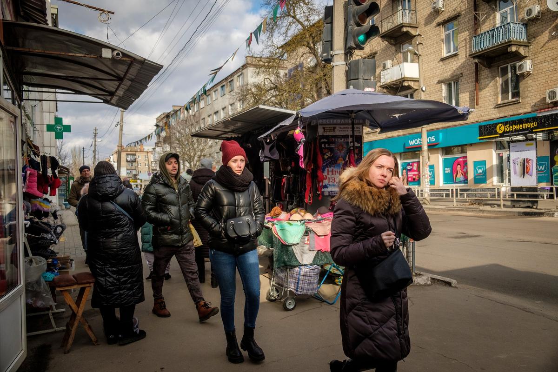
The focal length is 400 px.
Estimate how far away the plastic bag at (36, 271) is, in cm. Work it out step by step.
Opposite edges: (35, 255), (35, 281)
True span ≈ 27.7 cm
Span in pixels = 281 - 255 = 26 px
Distance from the camera = focal length × true span / span in pixels = 400 × 27.7 / 26 = 426.2 cm
